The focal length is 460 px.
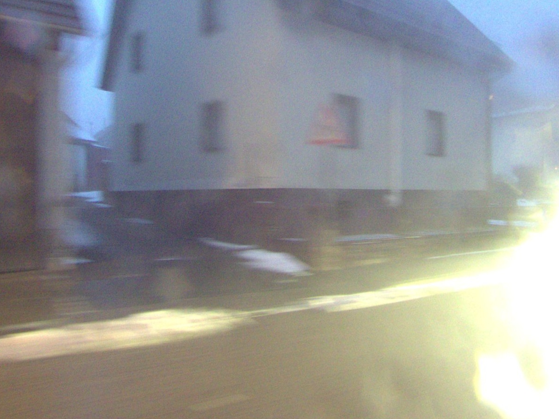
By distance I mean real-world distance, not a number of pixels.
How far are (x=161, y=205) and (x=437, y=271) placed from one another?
8.09 meters

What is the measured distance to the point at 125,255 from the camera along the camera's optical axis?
837 cm

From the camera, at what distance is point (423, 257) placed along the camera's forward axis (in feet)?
33.2

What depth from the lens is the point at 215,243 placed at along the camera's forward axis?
400 inches

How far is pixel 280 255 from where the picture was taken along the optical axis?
8.77 metres

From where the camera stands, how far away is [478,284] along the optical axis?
26.7 feet

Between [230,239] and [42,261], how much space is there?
419 centimetres

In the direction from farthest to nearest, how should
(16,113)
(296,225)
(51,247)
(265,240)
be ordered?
(265,240), (296,225), (51,247), (16,113)

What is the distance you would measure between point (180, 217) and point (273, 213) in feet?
13.0

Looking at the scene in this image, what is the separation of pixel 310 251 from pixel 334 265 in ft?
2.09

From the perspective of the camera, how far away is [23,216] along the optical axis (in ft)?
23.2

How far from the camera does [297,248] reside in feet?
28.7

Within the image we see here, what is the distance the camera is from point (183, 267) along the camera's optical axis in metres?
7.73

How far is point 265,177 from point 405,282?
373cm

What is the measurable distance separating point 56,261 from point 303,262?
4.38m

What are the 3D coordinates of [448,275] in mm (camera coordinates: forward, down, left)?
(8262, 1075, -2837)

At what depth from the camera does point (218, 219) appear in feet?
36.8

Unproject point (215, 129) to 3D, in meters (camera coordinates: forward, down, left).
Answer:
(11.54, -1.96, 1.63)

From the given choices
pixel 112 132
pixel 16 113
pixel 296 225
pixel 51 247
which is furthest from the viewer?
pixel 112 132

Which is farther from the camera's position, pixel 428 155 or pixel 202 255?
pixel 428 155

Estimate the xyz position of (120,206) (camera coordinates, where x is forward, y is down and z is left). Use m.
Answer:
(14.65, -0.09, 5.24)

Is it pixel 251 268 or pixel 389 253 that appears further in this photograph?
pixel 389 253

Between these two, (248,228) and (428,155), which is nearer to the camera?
(248,228)
